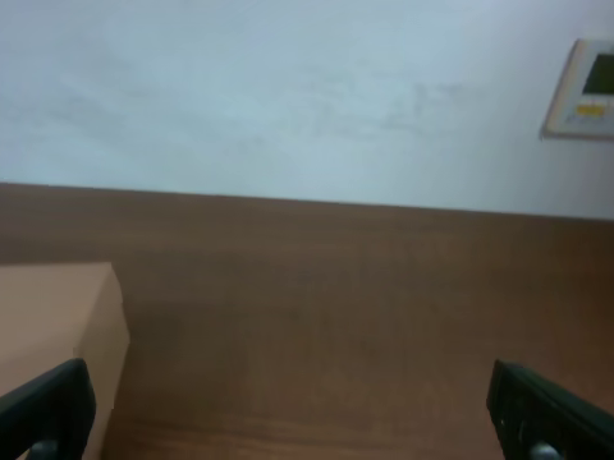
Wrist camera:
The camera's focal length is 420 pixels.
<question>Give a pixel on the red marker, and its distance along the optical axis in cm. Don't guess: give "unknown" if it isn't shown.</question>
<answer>unknown</answer>
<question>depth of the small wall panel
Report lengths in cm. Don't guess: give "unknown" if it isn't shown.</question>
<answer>The camera depth at the small wall panel is 56.7 centimetres.</answer>
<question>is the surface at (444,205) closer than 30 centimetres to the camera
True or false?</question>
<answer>false</answer>
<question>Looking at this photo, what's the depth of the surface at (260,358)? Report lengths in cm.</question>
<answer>The distance between the camera and the surface at (260,358) comes out to 40.0 centimetres.</answer>
